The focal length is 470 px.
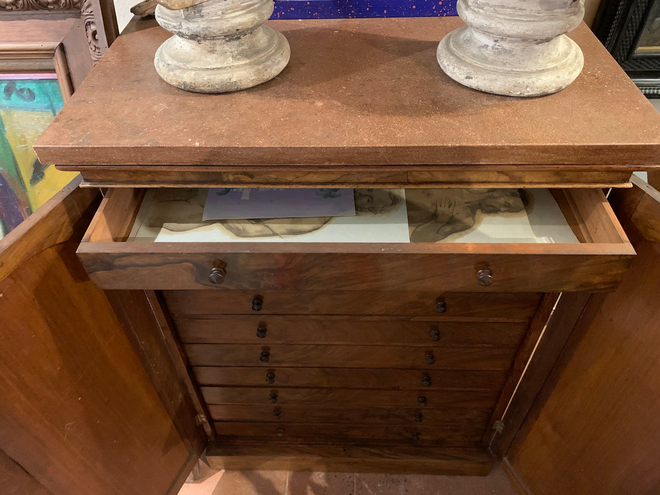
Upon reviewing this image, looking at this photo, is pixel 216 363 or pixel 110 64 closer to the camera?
pixel 110 64

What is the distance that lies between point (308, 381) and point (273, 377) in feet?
0.27

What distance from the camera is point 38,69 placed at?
1.06 metres

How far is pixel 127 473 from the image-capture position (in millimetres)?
1022

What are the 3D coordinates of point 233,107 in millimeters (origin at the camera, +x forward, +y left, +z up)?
(735, 150, 218)

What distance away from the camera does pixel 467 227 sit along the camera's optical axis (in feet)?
2.70

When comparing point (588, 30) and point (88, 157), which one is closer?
point (88, 157)

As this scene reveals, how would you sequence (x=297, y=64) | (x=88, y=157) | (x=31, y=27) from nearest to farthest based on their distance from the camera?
1. (x=88, y=157)
2. (x=297, y=64)
3. (x=31, y=27)

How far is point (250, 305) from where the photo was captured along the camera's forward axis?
902mm

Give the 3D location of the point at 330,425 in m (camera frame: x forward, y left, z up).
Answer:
(1.24, 0.00, -0.47)

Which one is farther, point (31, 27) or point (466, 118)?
point (31, 27)

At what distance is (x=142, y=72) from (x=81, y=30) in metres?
0.33

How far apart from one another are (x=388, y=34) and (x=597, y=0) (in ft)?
1.54

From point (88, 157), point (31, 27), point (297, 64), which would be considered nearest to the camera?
point (88, 157)

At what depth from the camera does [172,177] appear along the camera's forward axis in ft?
2.34

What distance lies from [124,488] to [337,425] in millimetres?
516

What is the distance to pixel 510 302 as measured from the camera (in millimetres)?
874

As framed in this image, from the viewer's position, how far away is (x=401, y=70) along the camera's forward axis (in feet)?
2.64

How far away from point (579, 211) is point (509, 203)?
117 millimetres

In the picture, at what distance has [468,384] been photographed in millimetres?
1076

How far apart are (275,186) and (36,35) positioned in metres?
0.72

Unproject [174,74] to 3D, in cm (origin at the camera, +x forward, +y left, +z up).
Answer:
(76, 25, 28)

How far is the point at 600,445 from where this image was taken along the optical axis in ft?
2.98
